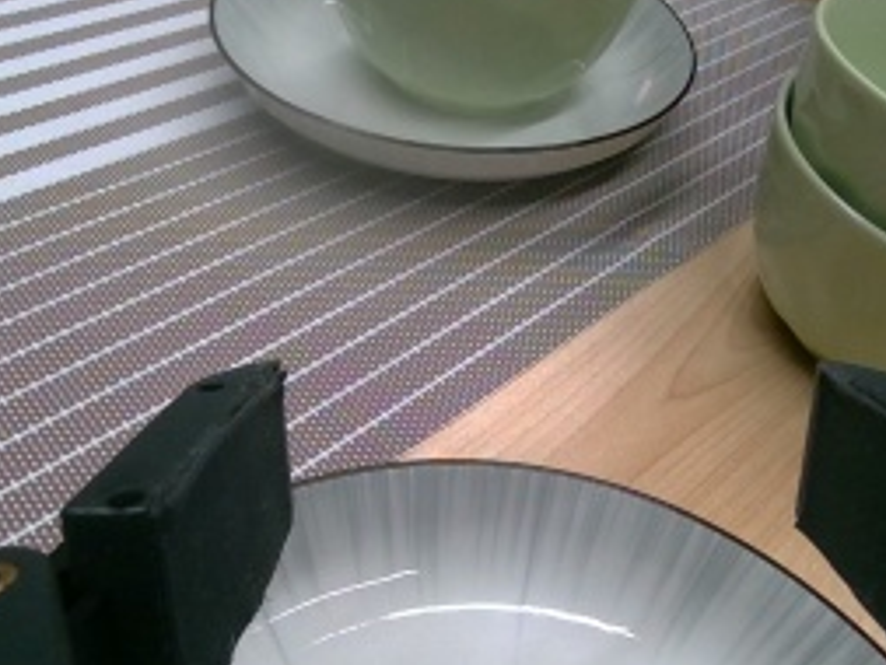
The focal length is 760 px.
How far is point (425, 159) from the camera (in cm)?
25.8
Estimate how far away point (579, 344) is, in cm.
25.2
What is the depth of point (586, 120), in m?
0.315
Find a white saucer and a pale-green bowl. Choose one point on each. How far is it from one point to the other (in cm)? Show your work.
White saucer: at (309, 78), depth ≈ 30.9 cm
Pale-green bowl: at (481, 33), depth ≈ 26.9 cm
Offset in the image plane ≈ 6.9 cm
Depth offset = 30.9 - 26.9 = 4.0 cm
Straight-line distance = √(offset in the image plane² + depth offset²) = √(6.9² + 4.0²) = 8.0 cm
